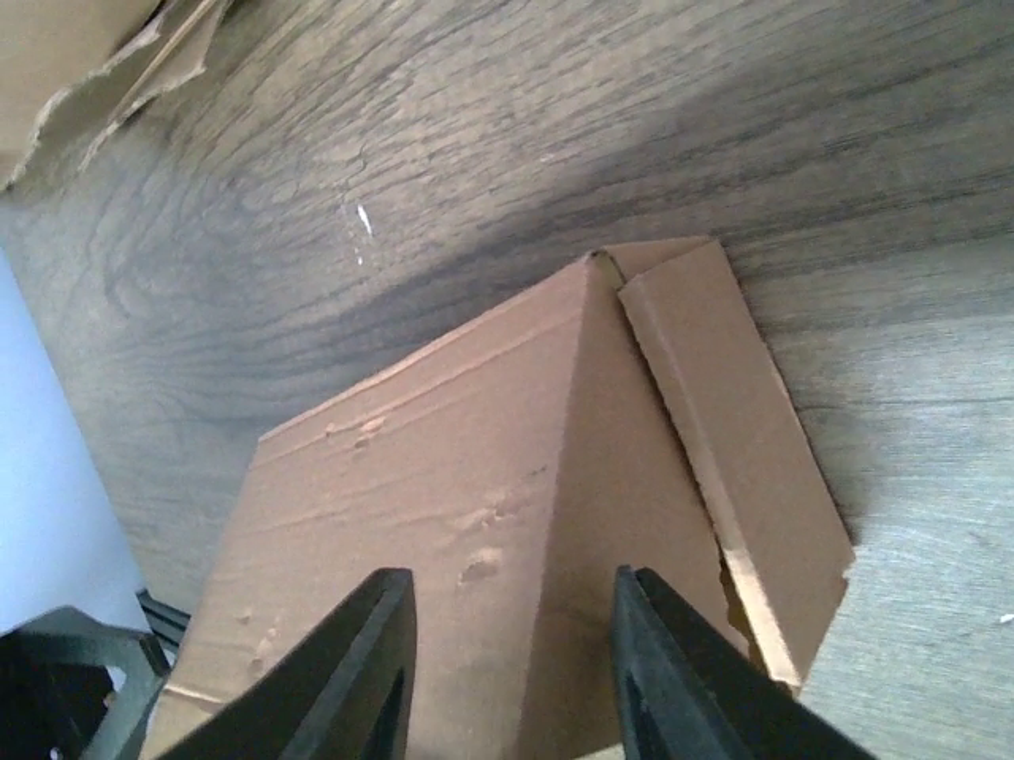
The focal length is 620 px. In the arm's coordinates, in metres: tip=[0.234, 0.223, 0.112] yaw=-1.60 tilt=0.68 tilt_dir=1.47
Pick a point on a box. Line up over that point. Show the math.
Box: at (604, 423)
Going straight down, the gripper lands at: (514, 603)
Offset right in the picture ≈ -0.003 m
Offset up in the picture ≈ 0.020 m
Picture right, in the arm's axes = (cos(yaw), sin(yaw)) = (cos(-1.60), sin(-1.60)) = (-0.029, -1.000)
Picture up, in the arm's axes = (-sin(yaw), cos(yaw)) = (1.000, -0.029)
Move = offset right × picture right + offset up × picture up = -0.003 × (-0.029, -1.000) + 0.020 × (1.000, -0.029) = (0.020, 0.002) m
Goal = tip + move = (0.234, 0.223) + (0.020, 0.002) = (0.254, 0.225) m
Distance to move = √(0.020² + 0.002²) = 0.02010 m
Lined up before moving (within 0.02 m)? 0.02010 ≥ 0.02, so no
